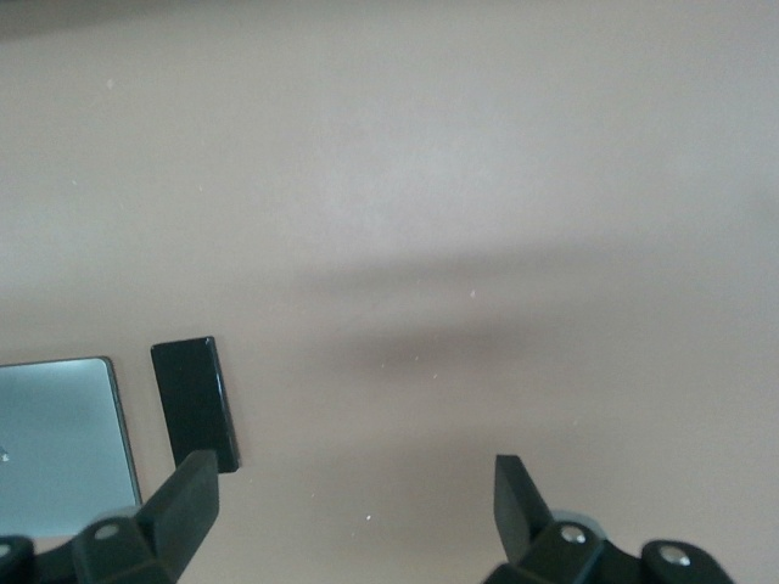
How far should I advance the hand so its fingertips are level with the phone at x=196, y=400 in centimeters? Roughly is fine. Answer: approximately 36cm
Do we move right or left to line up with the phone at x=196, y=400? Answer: left
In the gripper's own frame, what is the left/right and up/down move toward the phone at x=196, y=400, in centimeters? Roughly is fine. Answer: left 21cm and down 10cm
